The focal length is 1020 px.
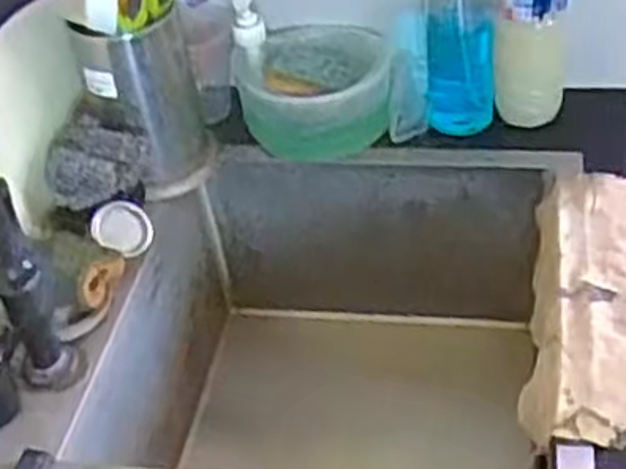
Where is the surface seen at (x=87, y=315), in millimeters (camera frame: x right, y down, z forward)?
(-180, 65, 821)

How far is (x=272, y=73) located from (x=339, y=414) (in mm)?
359

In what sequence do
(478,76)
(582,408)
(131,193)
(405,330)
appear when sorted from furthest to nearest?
(405,330)
(478,76)
(131,193)
(582,408)

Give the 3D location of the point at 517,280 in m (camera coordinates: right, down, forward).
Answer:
(0.213, 0.048, 1.048)

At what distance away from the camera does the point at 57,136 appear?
0.869 metres

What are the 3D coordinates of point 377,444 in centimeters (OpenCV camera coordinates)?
(6.6, 21.6, 104.3)

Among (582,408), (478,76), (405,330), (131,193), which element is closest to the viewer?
(582,408)

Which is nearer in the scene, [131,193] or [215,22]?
[131,193]

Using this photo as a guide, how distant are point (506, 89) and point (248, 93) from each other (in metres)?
0.250

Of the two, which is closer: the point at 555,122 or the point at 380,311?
the point at 555,122

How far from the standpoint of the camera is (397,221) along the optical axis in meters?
1.009

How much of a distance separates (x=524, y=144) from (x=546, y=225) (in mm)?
105

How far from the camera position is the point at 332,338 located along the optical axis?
3.633 feet

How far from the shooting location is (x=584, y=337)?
767mm

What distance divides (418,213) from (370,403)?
203mm

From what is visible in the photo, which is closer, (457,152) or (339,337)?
(457,152)

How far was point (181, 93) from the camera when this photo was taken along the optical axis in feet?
2.973

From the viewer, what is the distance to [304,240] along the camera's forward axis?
1034 mm

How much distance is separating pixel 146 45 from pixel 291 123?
155 millimetres

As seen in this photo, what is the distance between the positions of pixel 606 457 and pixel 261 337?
50.2 cm

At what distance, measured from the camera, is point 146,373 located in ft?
2.992

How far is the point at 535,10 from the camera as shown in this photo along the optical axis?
90.3 centimetres

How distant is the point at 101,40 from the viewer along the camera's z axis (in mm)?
850
